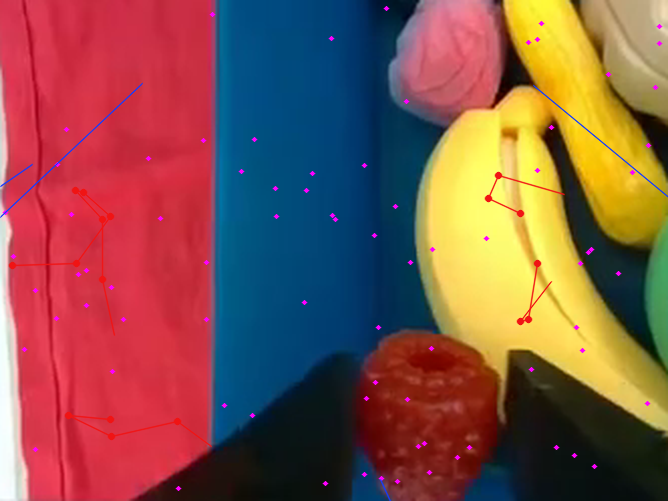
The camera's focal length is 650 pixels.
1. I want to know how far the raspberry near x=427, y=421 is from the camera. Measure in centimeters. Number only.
8.6
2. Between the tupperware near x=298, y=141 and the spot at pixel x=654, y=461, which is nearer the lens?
spot at pixel x=654, y=461
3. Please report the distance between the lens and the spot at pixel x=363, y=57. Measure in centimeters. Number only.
16.3
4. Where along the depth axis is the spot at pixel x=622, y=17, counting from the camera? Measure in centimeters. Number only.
12.2
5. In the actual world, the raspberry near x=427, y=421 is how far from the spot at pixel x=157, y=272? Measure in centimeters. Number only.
12.5
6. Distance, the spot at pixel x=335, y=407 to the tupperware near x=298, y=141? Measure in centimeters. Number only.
6.5
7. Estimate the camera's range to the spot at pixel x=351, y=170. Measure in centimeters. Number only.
15.3
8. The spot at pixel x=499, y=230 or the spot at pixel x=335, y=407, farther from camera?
spot at pixel x=499, y=230
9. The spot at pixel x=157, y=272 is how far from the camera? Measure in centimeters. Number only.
19.3
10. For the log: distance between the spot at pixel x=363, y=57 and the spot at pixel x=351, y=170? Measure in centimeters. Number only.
3.1
